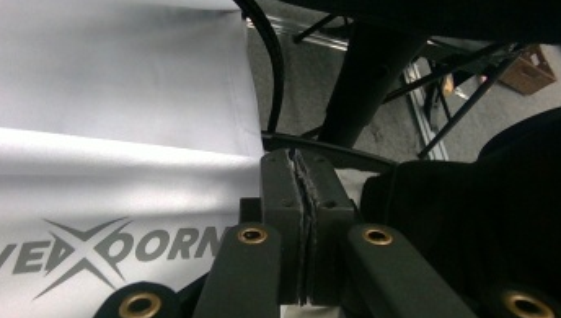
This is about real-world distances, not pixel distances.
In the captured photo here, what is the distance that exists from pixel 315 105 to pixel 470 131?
2.091 ft

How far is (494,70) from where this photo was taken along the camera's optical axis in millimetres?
893

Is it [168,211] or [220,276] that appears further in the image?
[168,211]

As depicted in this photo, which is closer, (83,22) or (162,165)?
(162,165)

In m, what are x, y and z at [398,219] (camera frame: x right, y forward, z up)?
(0.084, 0.257, -0.043)

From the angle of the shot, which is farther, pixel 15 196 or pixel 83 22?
pixel 83 22

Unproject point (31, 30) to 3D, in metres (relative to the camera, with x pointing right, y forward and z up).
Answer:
(-0.133, 0.180, 0.069)

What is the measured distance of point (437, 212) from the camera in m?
0.26

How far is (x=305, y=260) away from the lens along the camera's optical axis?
0.09 metres

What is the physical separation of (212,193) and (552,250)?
0.20m

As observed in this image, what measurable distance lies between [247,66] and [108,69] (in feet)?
0.27

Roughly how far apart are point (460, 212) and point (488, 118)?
1404mm

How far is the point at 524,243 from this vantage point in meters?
0.22

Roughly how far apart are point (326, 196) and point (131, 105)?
0.439 ft

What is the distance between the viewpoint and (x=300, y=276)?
8.4 centimetres

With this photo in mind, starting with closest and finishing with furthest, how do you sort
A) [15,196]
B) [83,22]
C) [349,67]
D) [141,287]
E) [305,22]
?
[141,287] → [15,196] → [83,22] → [349,67] → [305,22]

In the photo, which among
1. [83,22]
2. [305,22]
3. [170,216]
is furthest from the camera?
[305,22]

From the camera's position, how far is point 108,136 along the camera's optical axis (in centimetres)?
16.8

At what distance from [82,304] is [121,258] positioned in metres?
0.02

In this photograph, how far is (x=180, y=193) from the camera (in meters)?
0.17

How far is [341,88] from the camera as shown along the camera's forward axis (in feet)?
1.46

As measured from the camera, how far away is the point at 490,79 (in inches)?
35.64

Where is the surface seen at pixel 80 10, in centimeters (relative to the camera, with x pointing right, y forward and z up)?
(-11.6, 19.8, 8.6)
